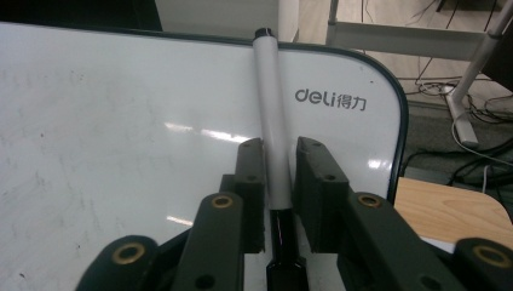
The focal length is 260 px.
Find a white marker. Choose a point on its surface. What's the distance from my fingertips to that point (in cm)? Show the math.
Where the fingertips would meet: at (276, 165), depth ≈ 11.2 cm
White marker: at (264, 43), depth ≈ 9.7 cm
Forward = object depth − fingertip depth = 9.7 − 11.2 = -1.5 cm
Right of the fingertips ≈ -0.6 cm
Down from the fingertips ≈ -4.6 cm
Distance = √(forward² + right² + down²) = √((-1.5)² + (-0.6)² + (-4.6)²) = 4.9 cm
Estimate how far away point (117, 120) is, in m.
0.135
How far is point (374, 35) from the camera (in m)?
1.403
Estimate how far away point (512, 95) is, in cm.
157.7
